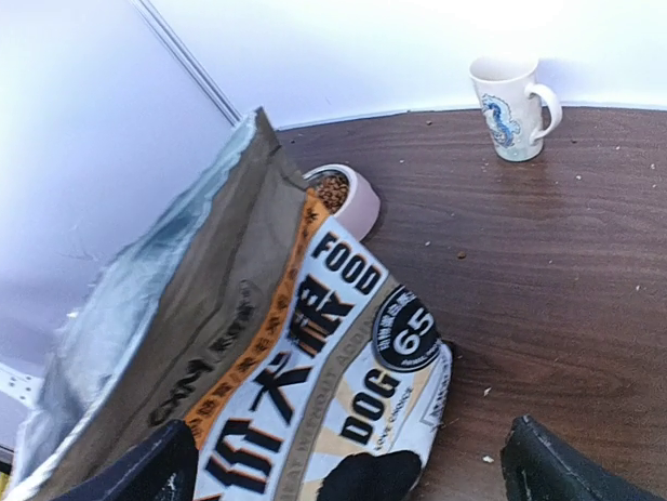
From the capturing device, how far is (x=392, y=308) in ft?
0.77

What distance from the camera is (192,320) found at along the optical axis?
0.14 metres

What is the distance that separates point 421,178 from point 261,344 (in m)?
0.43

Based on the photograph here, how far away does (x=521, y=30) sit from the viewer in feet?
1.43

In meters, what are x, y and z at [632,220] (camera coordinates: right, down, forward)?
(0.351, -0.035, 0.329)

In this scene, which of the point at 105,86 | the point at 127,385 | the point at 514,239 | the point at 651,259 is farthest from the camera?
the point at 105,86

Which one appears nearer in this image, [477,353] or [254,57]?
[477,353]

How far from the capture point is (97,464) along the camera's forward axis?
0.11 metres

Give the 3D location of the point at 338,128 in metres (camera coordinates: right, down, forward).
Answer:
(0.011, -0.255, 0.740)

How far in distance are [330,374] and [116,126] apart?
0.77 metres

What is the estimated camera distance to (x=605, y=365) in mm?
272

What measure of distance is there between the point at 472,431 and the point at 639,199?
1.106ft

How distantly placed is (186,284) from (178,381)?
0.04 metres

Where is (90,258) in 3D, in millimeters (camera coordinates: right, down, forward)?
(-533, 17, 684)

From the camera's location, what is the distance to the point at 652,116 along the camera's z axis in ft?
1.24

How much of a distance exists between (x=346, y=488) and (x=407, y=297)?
13.9cm

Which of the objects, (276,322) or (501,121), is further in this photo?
(501,121)

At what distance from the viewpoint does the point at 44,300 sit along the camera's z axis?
1.975ft

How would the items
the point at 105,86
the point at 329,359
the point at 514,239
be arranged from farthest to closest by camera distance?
the point at 105,86 > the point at 514,239 > the point at 329,359

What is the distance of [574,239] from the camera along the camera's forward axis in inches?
14.18

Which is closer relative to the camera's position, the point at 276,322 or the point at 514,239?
the point at 276,322

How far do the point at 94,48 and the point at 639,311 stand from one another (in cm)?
104.5

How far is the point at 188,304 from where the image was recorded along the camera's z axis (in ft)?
0.44
